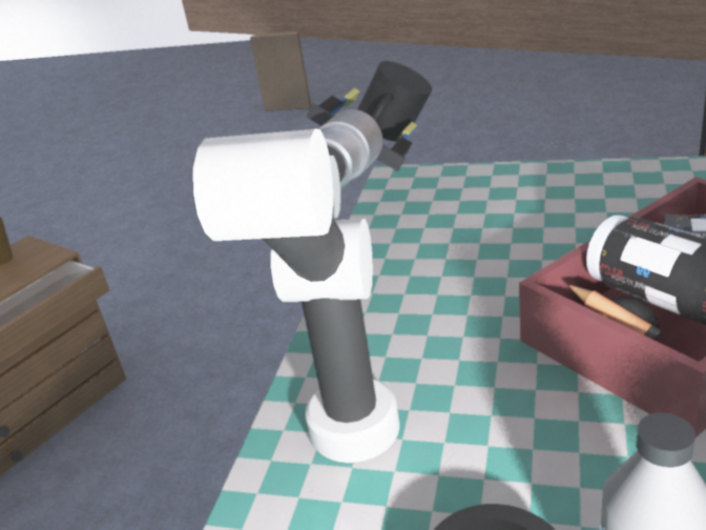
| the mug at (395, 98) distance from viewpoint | 1.025 m |
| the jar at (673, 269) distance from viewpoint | 0.701 m |
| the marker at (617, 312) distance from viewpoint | 0.727 m |
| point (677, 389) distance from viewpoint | 0.660 m |
